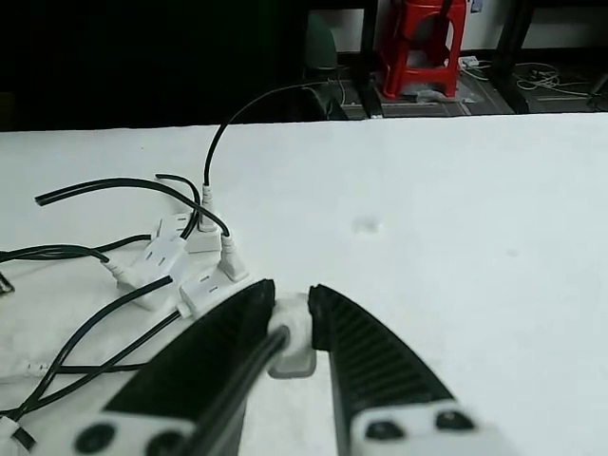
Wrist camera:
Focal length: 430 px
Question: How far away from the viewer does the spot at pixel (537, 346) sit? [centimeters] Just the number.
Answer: 29.2

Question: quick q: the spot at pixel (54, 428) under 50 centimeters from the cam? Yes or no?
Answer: Yes.

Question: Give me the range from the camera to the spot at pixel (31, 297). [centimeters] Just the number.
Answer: 31.6

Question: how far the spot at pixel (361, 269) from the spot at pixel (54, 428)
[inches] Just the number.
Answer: 8.9

